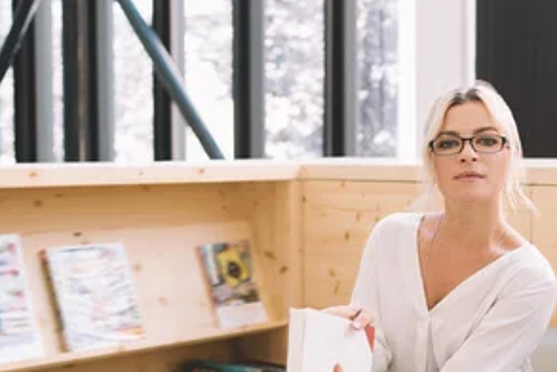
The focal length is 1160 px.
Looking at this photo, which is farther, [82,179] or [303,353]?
[82,179]

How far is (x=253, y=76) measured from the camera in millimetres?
6753

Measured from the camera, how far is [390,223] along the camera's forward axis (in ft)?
9.52

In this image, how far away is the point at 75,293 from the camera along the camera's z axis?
12.0 feet

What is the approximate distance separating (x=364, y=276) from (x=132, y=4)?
4.61 meters

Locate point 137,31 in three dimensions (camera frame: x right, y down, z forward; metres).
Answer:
(-0.84, -0.93, 7.08)

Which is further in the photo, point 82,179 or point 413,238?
point 82,179

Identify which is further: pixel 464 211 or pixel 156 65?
pixel 156 65

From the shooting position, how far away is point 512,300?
8.54 ft

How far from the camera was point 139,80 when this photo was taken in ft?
24.2

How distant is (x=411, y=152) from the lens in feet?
19.6

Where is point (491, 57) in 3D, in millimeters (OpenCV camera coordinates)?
(1033, -623, 5608)

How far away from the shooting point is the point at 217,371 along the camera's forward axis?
410 centimetres

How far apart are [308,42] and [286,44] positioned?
0.56ft

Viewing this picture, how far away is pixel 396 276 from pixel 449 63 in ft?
9.87

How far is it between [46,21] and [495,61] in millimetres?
3555

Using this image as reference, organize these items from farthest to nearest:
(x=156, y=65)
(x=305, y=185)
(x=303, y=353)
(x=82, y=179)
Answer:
(x=156, y=65) → (x=305, y=185) → (x=82, y=179) → (x=303, y=353)

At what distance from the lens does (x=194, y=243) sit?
4096 millimetres

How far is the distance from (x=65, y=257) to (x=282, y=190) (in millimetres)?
840

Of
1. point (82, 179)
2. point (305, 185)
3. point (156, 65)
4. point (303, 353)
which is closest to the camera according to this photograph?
point (303, 353)

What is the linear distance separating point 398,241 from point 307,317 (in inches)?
19.6

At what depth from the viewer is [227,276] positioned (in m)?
4.10

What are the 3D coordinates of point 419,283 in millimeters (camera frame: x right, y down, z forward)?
(336, 233, 2743)
